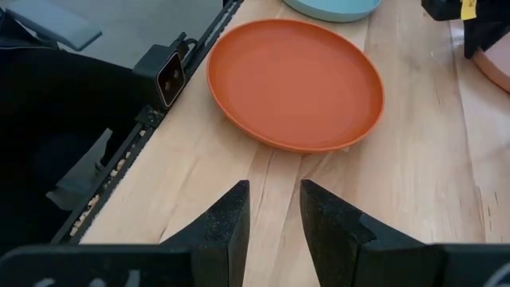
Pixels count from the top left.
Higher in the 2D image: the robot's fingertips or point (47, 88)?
Point (47, 88)

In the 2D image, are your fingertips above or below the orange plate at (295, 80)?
Below

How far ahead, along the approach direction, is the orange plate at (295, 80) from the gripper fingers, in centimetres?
21.6 centimetres

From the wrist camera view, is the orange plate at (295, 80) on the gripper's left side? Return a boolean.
False

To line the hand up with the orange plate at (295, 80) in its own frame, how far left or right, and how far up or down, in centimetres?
Right 3.8 centimetres / up 2.0 centimetres

